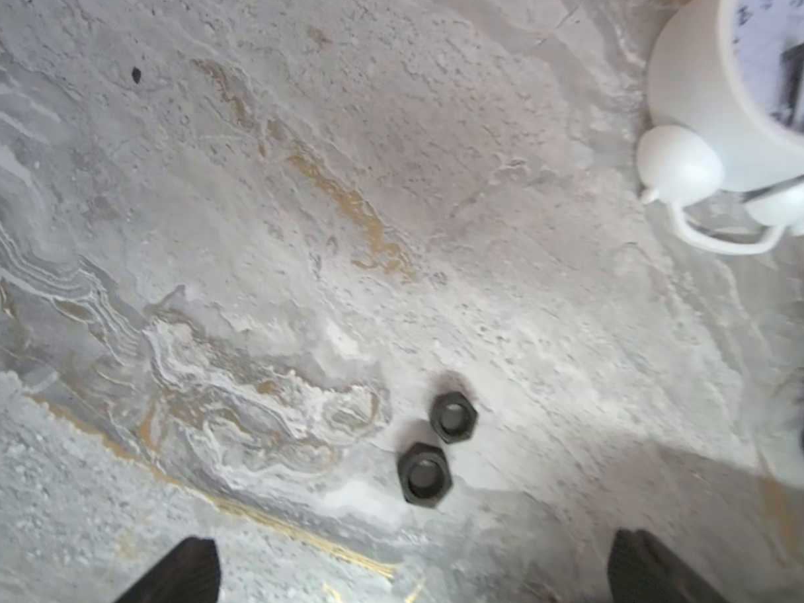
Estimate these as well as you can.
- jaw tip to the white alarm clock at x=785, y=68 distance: 21.4 cm
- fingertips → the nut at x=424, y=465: 8.8 cm
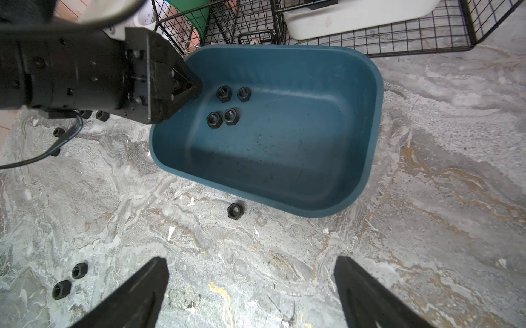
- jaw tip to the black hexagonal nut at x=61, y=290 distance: 36.8 cm
